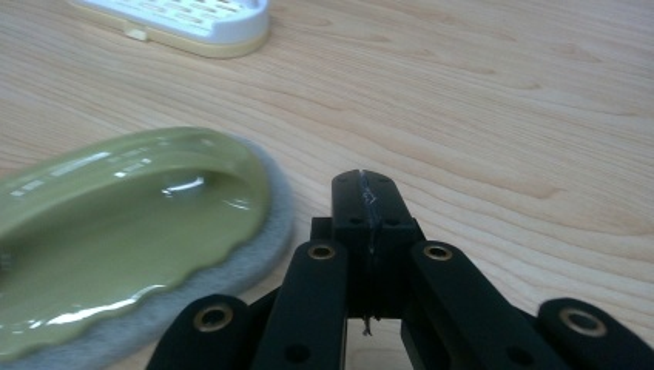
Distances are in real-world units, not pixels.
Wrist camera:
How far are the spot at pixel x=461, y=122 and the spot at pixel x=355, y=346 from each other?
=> 6.1 in
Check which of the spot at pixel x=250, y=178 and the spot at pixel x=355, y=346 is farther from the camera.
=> the spot at pixel x=250, y=178
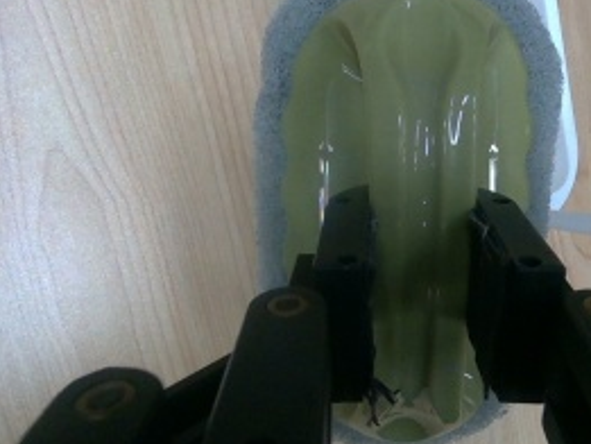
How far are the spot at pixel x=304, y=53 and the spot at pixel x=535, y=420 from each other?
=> 9.0 in
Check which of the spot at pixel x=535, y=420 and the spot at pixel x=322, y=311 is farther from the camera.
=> the spot at pixel x=535, y=420
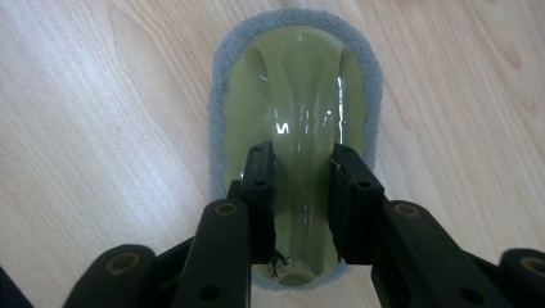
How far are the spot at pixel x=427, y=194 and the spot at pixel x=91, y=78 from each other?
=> 8.9 in
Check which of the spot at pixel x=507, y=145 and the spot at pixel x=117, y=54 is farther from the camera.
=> the spot at pixel x=507, y=145
